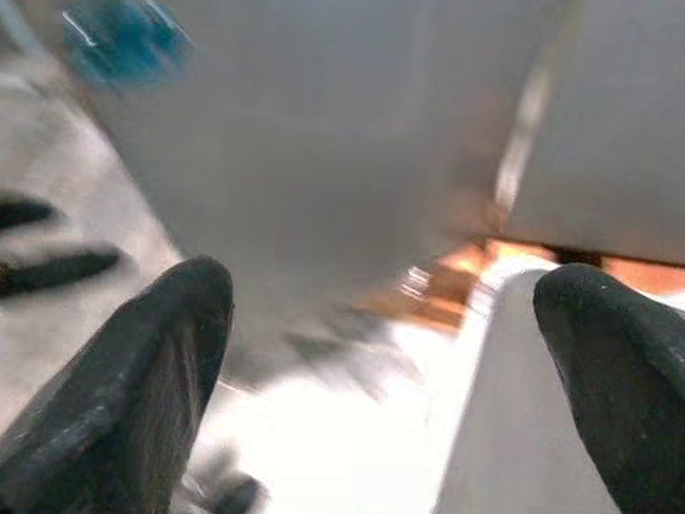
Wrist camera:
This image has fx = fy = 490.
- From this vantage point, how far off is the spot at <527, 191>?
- Along the camera's viewing axis, the spot at <527, 191> is 68.7 centimeters out.
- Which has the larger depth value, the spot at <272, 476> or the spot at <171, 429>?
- As for the spot at <272, 476> and the spot at <171, 429>, the farther away is the spot at <272, 476>.
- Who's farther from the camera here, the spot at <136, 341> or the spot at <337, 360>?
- Of the spot at <136, 341> and the spot at <337, 360>, the camera is farther from the spot at <337, 360>.
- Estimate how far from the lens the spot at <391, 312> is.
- As far as I can tell, the spot at <391, 312> is 95.6 centimeters from the camera.
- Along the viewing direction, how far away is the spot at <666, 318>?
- The range from the camera to the spot at <666, 318> is 7.1 centimeters.
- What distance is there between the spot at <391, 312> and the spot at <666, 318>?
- A string stretched from the spot at <391, 312> to the spot at <666, 318> would measure 89.3 centimeters.
